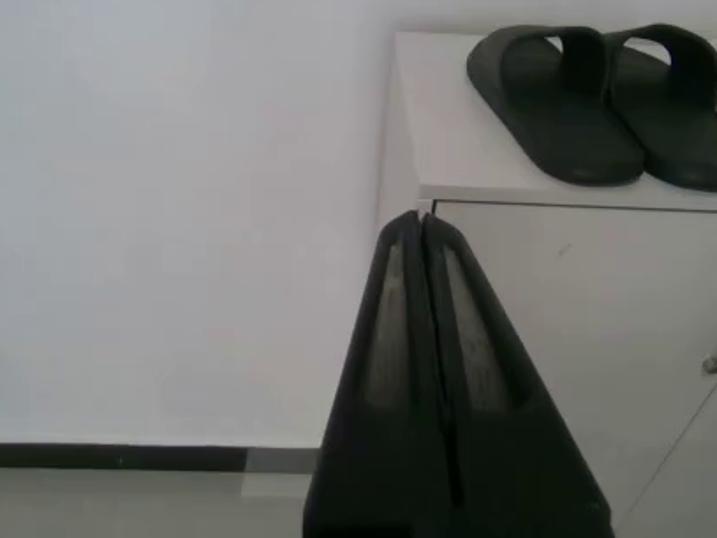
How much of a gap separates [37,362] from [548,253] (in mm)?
650

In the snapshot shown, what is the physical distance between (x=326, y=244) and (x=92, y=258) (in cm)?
24.9

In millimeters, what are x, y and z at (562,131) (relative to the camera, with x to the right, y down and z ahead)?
(108, -73, 297)

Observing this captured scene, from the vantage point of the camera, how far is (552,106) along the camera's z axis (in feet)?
1.043

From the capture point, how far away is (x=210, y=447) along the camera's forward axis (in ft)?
2.662

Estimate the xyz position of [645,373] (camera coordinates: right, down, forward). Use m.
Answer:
(0.191, 0.069, 0.376)

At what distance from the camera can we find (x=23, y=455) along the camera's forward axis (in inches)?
31.78

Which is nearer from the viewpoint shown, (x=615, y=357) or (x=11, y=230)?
(x=615, y=357)

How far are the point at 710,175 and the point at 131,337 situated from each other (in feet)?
2.015

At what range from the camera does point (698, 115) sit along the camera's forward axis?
327 mm

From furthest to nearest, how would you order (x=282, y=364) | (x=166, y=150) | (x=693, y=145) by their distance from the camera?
(x=282, y=364)
(x=166, y=150)
(x=693, y=145)

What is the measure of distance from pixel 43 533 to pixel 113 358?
0.283 meters

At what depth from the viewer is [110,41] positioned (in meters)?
0.480

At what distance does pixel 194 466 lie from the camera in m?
0.834

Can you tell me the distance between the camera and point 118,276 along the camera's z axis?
62.5 centimetres

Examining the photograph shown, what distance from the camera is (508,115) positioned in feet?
1.017

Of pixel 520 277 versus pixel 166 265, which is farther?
pixel 166 265

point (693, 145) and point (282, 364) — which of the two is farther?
point (282, 364)

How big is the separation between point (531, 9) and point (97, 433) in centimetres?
74.7

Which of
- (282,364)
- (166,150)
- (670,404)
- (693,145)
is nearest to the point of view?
(693,145)

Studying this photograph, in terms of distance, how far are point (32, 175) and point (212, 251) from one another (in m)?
0.183

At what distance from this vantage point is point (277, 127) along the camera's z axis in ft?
1.730

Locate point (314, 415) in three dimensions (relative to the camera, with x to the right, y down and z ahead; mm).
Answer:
(-61, 198, 781)
